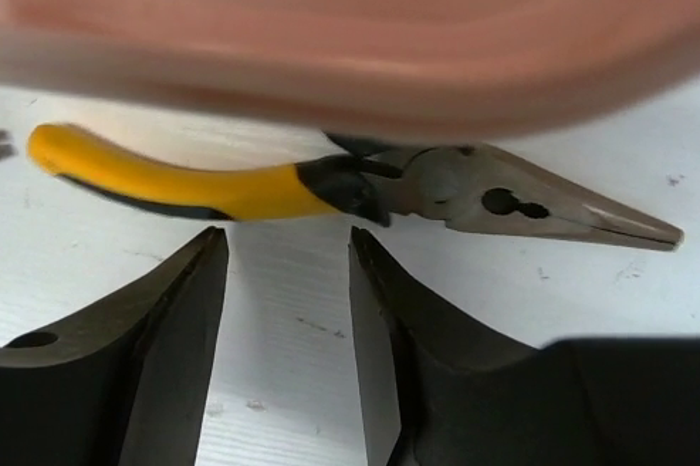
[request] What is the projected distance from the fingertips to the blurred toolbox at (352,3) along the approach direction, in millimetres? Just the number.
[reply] 39
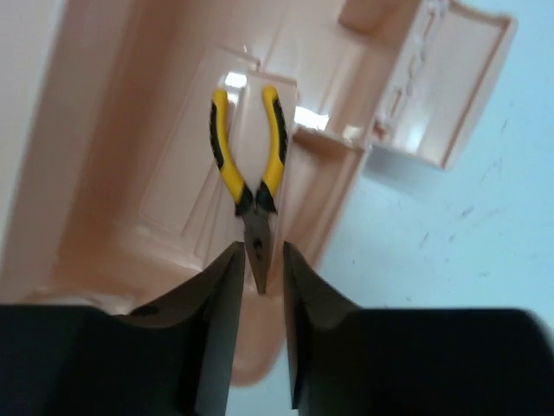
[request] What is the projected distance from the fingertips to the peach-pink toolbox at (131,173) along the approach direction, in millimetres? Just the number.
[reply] 130
